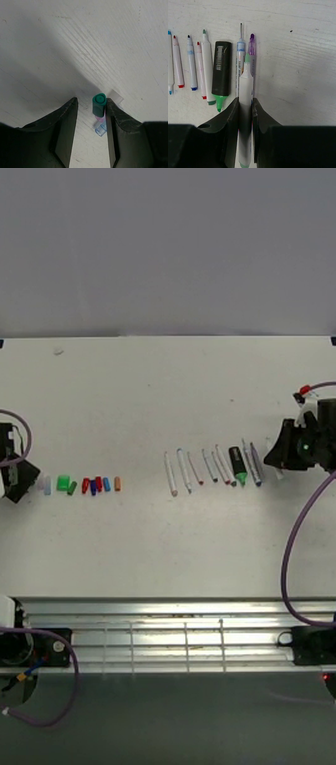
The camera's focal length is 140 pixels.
jaw tip to the green cap at column 99, row 102 distance: 1.7 centimetres
